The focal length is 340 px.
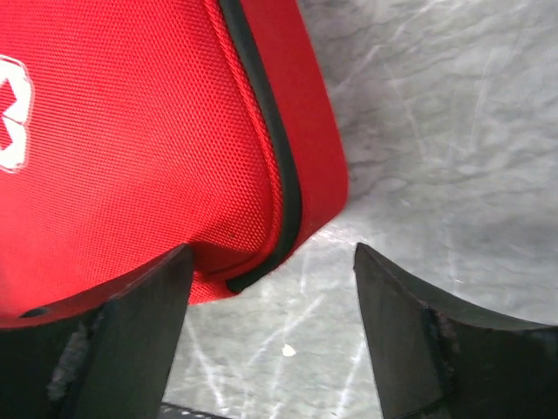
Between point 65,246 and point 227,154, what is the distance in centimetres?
11.6

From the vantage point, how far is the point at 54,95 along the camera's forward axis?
0.15 metres

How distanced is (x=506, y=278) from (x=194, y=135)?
0.17 meters

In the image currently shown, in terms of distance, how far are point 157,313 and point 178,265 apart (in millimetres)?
22

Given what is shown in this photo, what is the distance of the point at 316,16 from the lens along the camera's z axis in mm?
195

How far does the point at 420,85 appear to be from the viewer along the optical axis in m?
0.18

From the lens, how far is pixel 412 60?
0.18 metres

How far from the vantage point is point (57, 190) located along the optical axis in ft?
0.55

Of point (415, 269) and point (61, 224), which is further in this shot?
point (415, 269)

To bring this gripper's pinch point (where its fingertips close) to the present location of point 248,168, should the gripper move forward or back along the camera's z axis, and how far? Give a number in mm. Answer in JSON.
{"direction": "back", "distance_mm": 27}

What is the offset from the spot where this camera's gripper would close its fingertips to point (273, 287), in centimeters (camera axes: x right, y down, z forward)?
(-0.4, 3.8, 9.6)

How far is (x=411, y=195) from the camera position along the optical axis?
19.4 cm

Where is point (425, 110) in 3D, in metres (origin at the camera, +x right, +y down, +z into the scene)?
(0.074, -0.052, 0.182)

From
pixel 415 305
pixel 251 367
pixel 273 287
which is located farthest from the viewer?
pixel 251 367

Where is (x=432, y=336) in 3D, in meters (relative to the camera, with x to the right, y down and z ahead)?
(0.030, 0.026, 0.069)

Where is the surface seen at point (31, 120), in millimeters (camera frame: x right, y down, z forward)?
(-120, -42, 160)

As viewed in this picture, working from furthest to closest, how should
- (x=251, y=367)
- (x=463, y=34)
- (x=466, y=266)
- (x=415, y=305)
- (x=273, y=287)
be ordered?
(x=251, y=367) → (x=273, y=287) → (x=466, y=266) → (x=463, y=34) → (x=415, y=305)

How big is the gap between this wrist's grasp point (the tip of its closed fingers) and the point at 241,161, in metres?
0.04

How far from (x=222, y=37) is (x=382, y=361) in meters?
0.12

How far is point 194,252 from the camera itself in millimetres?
144

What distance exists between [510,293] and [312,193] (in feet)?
0.43

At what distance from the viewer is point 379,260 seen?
0.388 ft

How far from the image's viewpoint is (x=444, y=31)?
0.17 m

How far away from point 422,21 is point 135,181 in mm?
161

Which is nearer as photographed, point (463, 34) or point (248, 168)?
point (248, 168)

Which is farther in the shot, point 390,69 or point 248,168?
point 390,69

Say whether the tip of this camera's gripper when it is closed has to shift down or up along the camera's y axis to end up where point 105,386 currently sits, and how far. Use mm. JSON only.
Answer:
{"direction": "down", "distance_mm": 22}
